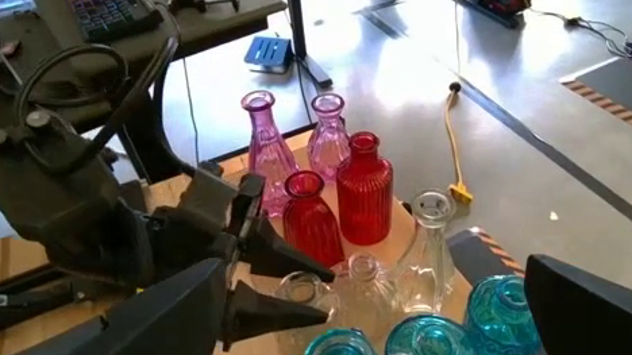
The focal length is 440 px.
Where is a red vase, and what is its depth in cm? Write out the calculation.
Location: (363, 173)
Edges: (338, 188), (392, 188)
Span in pixels = 392 - 338 = 54 px
True span ≈ 5.5 cm
Distance = focal length * true span / span in pixels = 440 * 5.5 / 54 = 44.8 cm
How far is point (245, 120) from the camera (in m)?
2.32
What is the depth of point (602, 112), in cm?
223.5
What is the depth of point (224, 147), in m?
2.17
